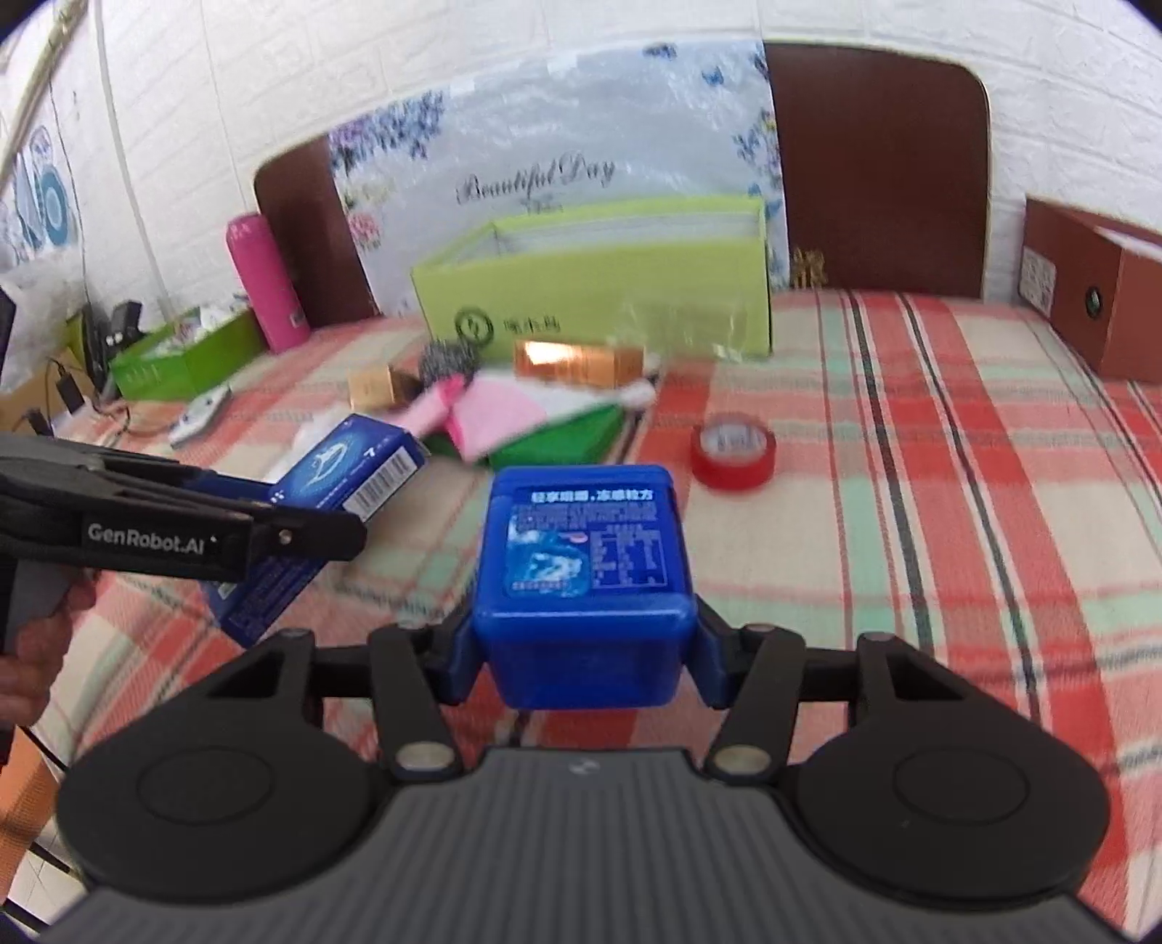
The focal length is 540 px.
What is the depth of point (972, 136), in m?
0.323
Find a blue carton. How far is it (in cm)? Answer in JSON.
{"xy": [582, 611], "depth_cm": 10.8}
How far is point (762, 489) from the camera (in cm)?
27.3
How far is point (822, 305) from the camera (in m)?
0.422
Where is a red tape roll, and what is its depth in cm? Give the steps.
Location: (732, 447)
Edge pixels: (691, 453), (775, 453)
Size in the image = 775 − 691 = 84 px
Real size ≈ 4.4 cm
Distance = focal length × real size ÷ size in the image = 540 × 4.4 ÷ 84 = 28.3 cm
